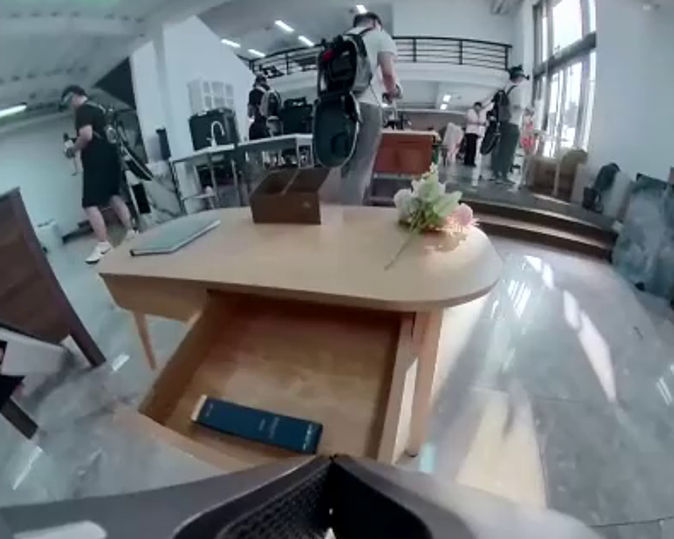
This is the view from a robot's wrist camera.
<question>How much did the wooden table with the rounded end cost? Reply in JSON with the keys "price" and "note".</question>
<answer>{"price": null, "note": "The photo doesn't show what the table cost, so I can't tell."}</answer>
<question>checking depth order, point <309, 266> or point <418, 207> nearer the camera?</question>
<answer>point <309, 266></answer>
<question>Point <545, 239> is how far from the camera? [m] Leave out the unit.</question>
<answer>1.803</answer>
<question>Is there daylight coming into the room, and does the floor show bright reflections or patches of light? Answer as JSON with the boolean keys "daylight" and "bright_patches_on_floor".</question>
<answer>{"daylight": true, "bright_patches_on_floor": true}</answer>
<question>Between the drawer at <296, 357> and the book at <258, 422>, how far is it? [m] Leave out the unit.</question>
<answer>0.120</answer>
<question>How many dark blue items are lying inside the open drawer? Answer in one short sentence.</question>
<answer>There is one dark blue item in the open drawer.</answer>
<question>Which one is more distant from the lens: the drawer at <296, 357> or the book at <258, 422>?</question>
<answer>drawer</answer>
